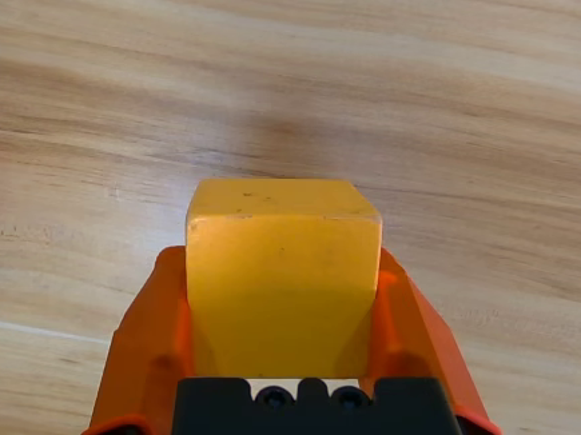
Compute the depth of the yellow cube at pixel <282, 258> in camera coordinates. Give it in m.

Around 0.113 metres

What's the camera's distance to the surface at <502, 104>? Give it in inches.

Around 9.2 inches

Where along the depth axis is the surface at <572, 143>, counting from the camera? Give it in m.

Around 0.240 metres

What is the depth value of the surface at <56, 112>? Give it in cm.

Around 22.9 centimetres

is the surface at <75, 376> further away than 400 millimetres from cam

No

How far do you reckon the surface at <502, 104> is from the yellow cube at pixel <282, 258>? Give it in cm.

Around 16.4 centimetres

